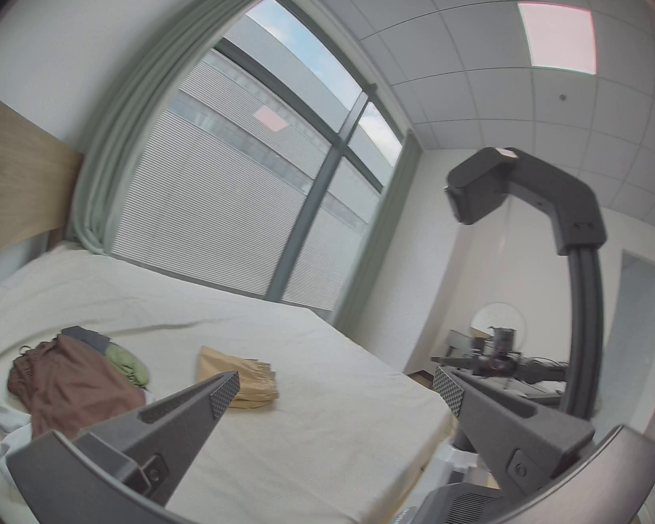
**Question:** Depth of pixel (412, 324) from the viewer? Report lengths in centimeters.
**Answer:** approximately 206.0 cm

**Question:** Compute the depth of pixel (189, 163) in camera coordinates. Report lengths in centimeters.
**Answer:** approximately 115.5 cm

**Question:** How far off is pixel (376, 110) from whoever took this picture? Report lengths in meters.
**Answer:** approximately 2.153 m

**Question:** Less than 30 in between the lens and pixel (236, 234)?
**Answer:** no

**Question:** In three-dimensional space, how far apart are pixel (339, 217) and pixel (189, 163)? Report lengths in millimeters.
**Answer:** approximately 1392 mm

